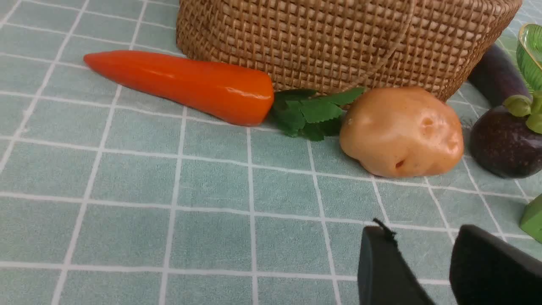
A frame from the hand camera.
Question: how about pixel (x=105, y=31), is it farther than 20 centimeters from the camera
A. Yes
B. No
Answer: A

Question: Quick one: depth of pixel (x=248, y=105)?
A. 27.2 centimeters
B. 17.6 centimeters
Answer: A

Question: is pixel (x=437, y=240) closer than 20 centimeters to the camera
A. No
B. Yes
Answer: A

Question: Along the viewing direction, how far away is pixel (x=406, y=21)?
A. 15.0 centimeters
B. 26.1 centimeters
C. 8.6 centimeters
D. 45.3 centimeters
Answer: B

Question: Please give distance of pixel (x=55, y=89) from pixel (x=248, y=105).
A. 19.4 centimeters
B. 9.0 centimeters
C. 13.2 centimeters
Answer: C

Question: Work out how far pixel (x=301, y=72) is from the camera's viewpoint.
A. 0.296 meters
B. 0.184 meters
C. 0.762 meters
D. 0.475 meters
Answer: A

